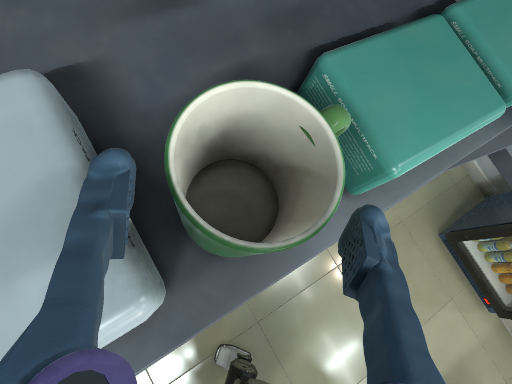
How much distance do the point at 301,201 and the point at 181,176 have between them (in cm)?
7.0

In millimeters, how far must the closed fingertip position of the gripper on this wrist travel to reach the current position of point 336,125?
62

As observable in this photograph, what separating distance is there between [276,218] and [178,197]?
0.363 feet

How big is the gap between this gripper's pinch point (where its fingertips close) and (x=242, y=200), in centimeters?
7.2

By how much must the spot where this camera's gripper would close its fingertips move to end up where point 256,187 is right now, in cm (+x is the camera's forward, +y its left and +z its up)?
(7.7, -0.5, 0.9)

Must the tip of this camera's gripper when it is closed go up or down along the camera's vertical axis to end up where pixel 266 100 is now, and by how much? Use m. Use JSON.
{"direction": "up", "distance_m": 0.051}

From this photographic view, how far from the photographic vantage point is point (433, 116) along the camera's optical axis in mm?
198

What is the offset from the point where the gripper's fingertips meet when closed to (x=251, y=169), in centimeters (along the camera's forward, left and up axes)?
(8.0, -0.1, 2.2)

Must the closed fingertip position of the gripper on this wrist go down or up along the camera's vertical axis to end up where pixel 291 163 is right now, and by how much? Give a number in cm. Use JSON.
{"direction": "up", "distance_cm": 2.3}

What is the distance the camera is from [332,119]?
0.482ft

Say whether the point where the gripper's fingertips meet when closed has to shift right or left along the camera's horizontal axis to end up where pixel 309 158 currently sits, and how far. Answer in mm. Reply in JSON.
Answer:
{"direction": "right", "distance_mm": 34}

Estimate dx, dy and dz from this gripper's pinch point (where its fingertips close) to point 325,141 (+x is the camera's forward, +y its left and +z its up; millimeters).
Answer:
(2, -38, 30)

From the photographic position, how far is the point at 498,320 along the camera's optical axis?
6.374ft

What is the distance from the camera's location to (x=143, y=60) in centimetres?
22.8

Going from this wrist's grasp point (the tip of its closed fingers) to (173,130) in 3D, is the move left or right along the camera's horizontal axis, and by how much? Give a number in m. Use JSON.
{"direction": "left", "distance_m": 0.029}

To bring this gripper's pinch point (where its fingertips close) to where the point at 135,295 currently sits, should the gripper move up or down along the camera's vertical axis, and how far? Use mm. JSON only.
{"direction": "down", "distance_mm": 43}

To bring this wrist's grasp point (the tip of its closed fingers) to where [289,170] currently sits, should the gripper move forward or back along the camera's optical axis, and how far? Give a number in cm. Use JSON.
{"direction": "forward", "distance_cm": 4.7}

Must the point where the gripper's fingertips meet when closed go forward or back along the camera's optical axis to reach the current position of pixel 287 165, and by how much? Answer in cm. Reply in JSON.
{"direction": "forward", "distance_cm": 4.6}

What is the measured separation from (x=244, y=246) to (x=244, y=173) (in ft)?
0.357

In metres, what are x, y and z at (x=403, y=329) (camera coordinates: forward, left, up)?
(0.081, -0.042, -0.039)
